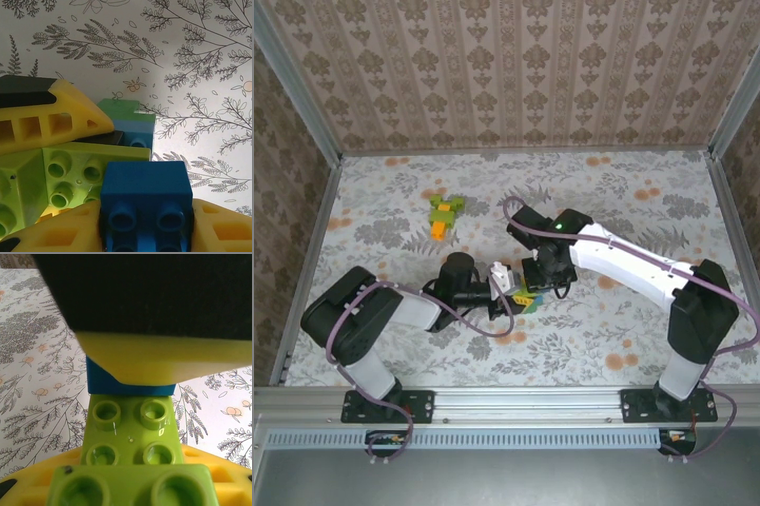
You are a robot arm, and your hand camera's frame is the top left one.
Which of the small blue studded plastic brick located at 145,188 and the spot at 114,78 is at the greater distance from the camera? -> That would be the spot at 114,78.
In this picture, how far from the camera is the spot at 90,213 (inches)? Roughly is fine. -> Somewhere near 3 in.
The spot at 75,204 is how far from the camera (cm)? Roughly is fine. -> Roughly 11 cm from the viewpoint.
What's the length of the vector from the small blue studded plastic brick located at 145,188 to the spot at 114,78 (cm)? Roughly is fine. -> Best guess: 13 cm.
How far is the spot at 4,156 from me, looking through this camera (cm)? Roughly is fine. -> About 9 cm from the camera.
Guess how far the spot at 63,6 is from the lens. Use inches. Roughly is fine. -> Its depth is about 7 in.
